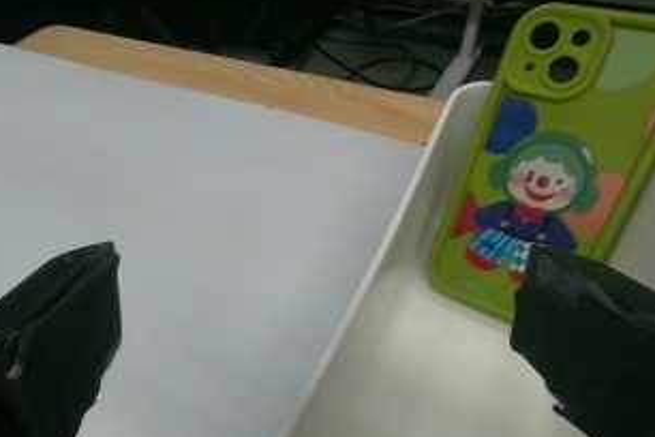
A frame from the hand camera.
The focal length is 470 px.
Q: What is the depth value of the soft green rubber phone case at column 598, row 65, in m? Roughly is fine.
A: Maybe 0.21 metres.
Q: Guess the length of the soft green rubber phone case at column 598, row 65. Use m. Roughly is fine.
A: Roughly 0.15 metres at its longest.
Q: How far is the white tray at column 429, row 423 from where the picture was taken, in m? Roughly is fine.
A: Estimated at 0.22 metres.
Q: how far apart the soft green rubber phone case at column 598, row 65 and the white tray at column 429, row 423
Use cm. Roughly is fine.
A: I get 18 centimetres.
